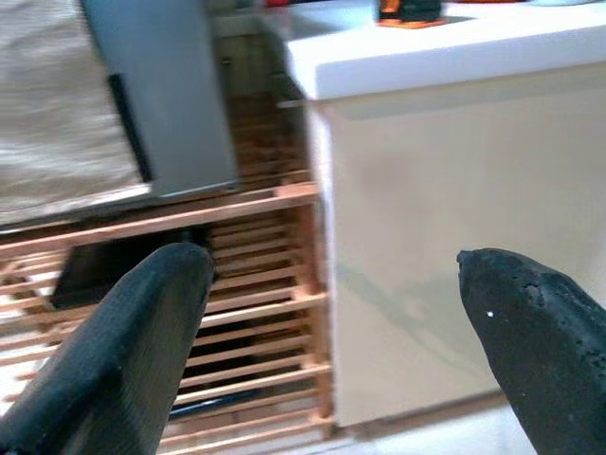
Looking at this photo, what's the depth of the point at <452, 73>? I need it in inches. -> The depth is 14.9in.
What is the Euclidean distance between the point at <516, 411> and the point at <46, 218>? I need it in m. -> Straight line: 0.474m.
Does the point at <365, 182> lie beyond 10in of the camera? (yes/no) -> yes
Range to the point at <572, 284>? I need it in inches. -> It's about 2.8in away.
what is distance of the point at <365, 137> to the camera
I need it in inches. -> About 16.0in from the camera.
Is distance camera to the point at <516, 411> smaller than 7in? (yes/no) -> yes
